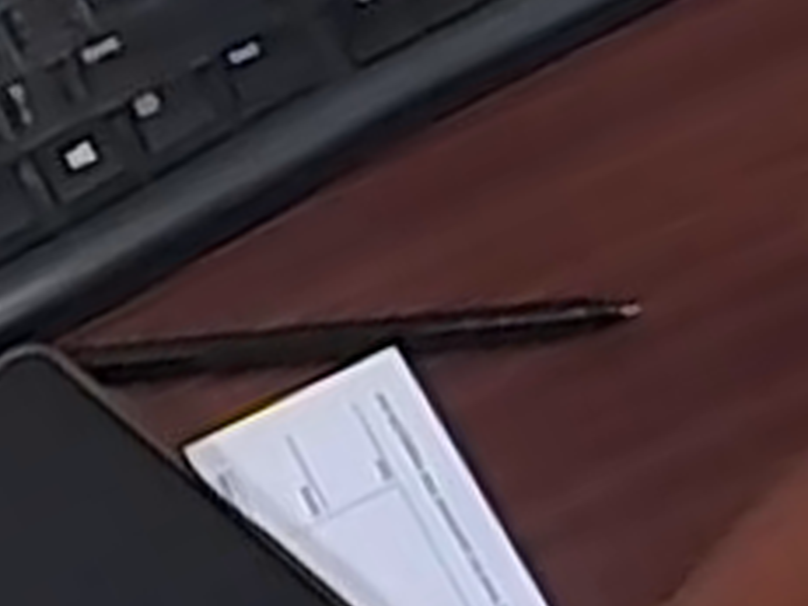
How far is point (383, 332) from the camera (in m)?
0.459
